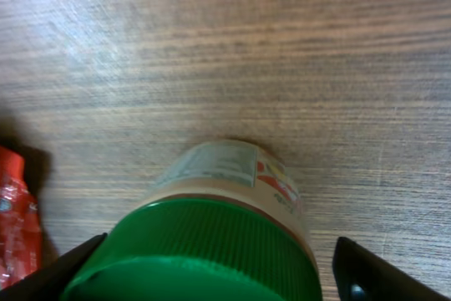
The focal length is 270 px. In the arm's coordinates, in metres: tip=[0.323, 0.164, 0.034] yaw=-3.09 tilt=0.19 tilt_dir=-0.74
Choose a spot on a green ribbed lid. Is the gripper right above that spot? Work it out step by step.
Green ribbed lid: at (194, 249)
Spot straight below the gripper: (234, 193)
Gap right in the picture ≈ 0.000 m
Gap up in the picture ≈ 0.026 m, after correcting for the viewing angle (in raw pixels, the point is below the landing spot)
Picture right, in the arm's axes = (cos(yaw), sin(yaw)) = (cos(-3.09), sin(-3.09)) = (-0.999, -0.052)
Picture up, in the arm's axes = (-sin(yaw), cos(yaw)) = (0.052, -0.999)
Move = gap right × picture right + gap up × picture up = 0.000 × (-0.999, -0.052) + 0.026 × (0.052, -0.999) = (0.001, -0.026) m
Target = tip + move = (0.323, 0.164) + (0.001, -0.026) = (0.324, 0.138) m
Distance to move = √(0.001² + (-0.026)²) = 0.026 m
Lined up (within 0.02 m)? 0.026 ≥ 0.02, so no
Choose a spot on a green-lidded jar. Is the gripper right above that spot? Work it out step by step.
Green-lidded jar: at (209, 243)
Spot straight below the gripper: (234, 193)
Gap right in the picture ≈ 0.002 m
Gap up in the picture ≈ 0.026 m, after correcting for the viewing angle (in raw pixels, the point is below the landing spot)
Picture right, in the arm's axes = (cos(yaw), sin(yaw)) = (cos(-3.09), sin(-3.09)) = (-0.999, -0.052)
Picture up, in the arm's axes = (-sin(yaw), cos(yaw)) = (0.052, -0.999)
Move = gap right × picture right + gap up × picture up = 0.002 × (-0.999, -0.052) + 0.026 × (0.052, -0.999) = (-0.001, -0.026) m
Target = tip + move = (0.323, 0.164) + (-0.001, -0.026) = (0.322, 0.138) m
Distance to move = √((-0.001)² + (-0.026)²) = 0.026 m
Lined up (within 0.02 m)? 0.026 ≥ 0.02, so no
